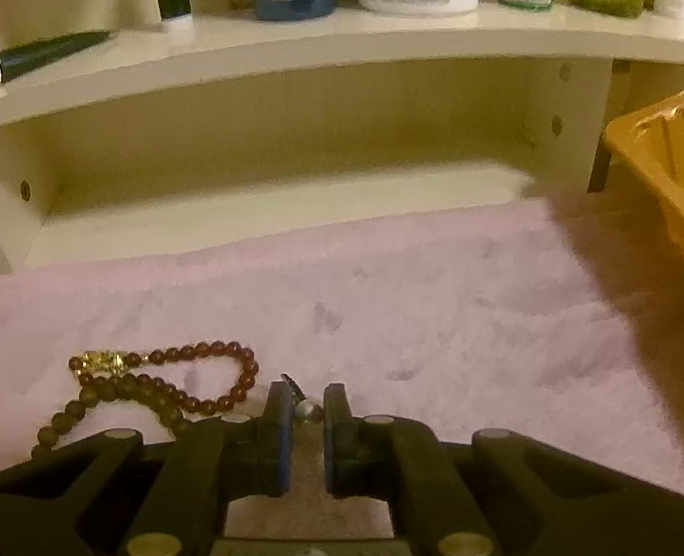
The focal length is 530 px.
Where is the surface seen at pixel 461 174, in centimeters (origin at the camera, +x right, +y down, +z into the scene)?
(7.0, -6.0, 30.5)

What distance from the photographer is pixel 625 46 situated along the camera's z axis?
0.726 ft

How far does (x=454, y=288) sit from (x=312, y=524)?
0.382 ft

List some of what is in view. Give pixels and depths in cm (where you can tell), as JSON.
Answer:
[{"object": "small pearl earring", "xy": [307, 411]}, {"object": "pale lilac plush cloth", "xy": [467, 328], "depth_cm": 20.3}, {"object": "brown beaded bracelet", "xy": [175, 385]}]

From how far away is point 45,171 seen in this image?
11.56 inches

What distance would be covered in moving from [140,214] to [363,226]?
0.422 feet

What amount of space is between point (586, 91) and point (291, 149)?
181mm

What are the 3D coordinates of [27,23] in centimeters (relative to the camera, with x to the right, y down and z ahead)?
(-18.0, -14.6, 24.3)

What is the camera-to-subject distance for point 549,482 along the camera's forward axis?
7.9cm

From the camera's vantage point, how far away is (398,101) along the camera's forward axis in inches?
12.53

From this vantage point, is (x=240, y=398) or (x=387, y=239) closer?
(x=240, y=398)

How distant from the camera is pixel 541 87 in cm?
30.4

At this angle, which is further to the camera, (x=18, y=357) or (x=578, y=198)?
(x=578, y=198)

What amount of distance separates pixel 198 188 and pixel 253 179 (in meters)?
0.03

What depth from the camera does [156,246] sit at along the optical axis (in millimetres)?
266

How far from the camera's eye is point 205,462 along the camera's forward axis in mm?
82

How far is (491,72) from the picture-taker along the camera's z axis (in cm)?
31.2

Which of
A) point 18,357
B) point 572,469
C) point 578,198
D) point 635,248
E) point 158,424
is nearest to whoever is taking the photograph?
point 572,469
